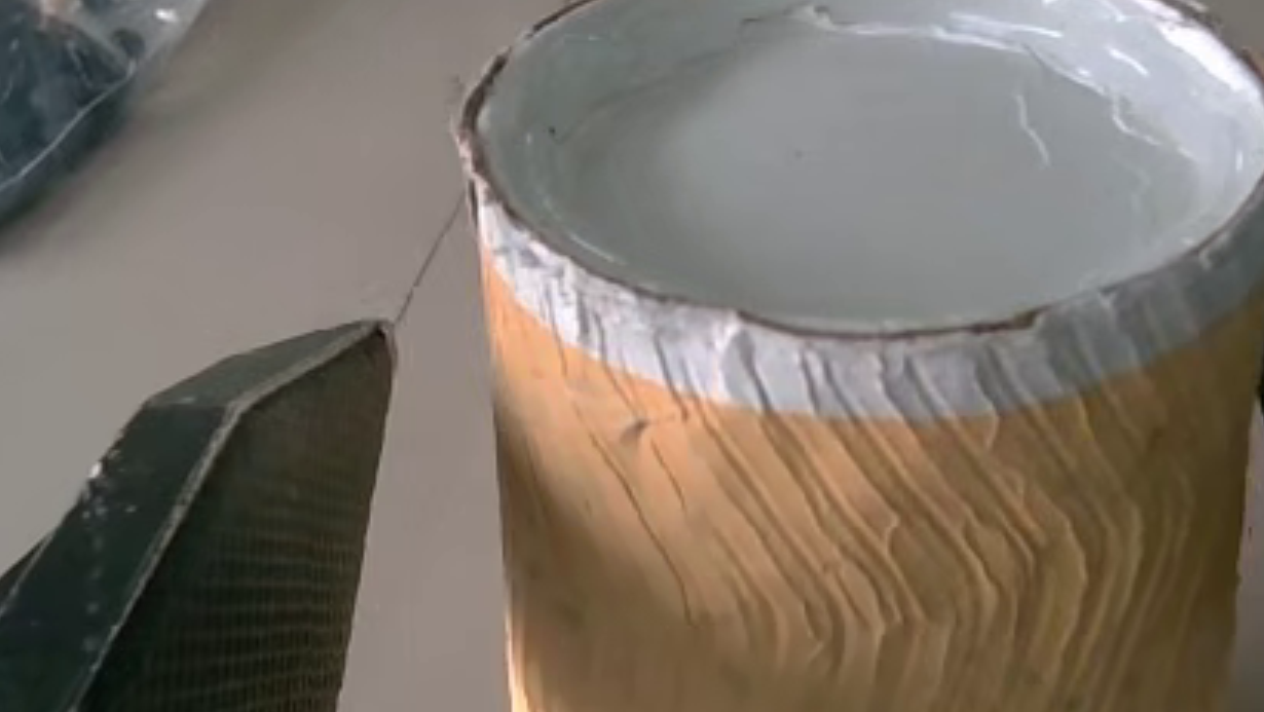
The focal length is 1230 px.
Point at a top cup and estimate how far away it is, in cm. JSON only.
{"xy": [874, 559], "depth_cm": 7.1}
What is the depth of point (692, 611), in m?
0.075
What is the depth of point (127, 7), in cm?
45.6
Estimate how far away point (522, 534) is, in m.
0.087
